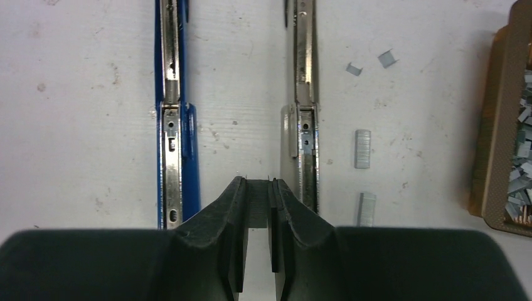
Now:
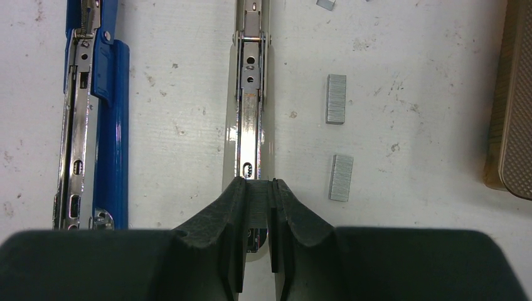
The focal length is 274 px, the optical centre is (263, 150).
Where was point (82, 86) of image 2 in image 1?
[170, 149]
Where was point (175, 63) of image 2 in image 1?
[235, 120]
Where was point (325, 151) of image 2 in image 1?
[354, 190]
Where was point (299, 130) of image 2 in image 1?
[334, 174]
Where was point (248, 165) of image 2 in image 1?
hidden
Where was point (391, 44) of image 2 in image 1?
[403, 104]
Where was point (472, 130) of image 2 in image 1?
[459, 170]
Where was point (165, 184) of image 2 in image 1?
hidden
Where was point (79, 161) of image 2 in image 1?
[174, 211]
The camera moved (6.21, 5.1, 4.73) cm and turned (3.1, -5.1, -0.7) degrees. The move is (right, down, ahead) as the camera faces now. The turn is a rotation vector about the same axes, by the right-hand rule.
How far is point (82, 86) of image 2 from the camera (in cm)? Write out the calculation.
Same point in image 1: (170, 149)
Lens distortion: small
With the camera's turn undone = (170, 149) rotated by (-3.1, 5.1, 0.7) degrees = (196, 163)
Shift in x = 196 − 82 = 114 px
Pixels from centre = 196 − 263 = -67 px
Depth = (focal length × move right − pixels from centre × move ahead) ÷ shift = (274 × 6.21 − (-67) × 4.73) ÷ 114 = (1701.54 − (-316.91)) ÷ 114 = 2018.45 ÷ 114 = 17.7 cm
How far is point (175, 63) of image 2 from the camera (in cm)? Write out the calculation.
Same point in image 1: (235, 120)
Lens distortion: small
With the camera's turn undone = (235, 120) rotated by (-3.1, 5.1, 0.7) degrees = (260, 135)
Shift in x = 260 − 175 = 85 px
Pixels from centre = 260 − 263 = -3 px
Depth = (focal length × move right − pixels from centre × move ahead) ÷ shift = (274 × 6.21 − (-3) × 4.73) ÷ 85 = (1701.54 − (-14.19)) ÷ 85 = 1715.73 ÷ 85 = 20.2 cm
